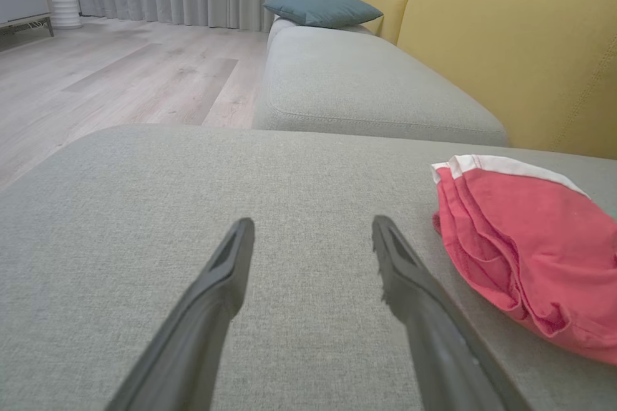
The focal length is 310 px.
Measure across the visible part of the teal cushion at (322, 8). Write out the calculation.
Real size ~ 65.1 cm
Edge pixels: (264, 3), (382, 15)
Size in the image = sqrt((382 - 264)**2 + (15 - 3)**2) = 119 px
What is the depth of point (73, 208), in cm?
26.1
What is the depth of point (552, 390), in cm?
17.3
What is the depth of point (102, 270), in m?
0.209
